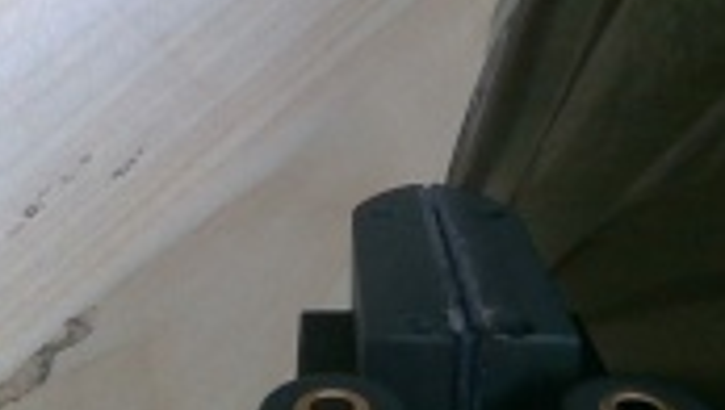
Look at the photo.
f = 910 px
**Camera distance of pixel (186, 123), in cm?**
Roughly 18.5 cm from the viewpoint.

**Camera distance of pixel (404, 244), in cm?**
Roughly 10.7 cm from the viewpoint.

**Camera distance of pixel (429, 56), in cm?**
Roughly 20.5 cm from the viewpoint.

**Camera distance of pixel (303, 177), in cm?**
Roughly 18.8 cm from the viewpoint.

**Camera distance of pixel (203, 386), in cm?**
Roughly 17.1 cm from the viewpoint.

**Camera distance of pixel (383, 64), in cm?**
Roughly 20.1 cm from the viewpoint.

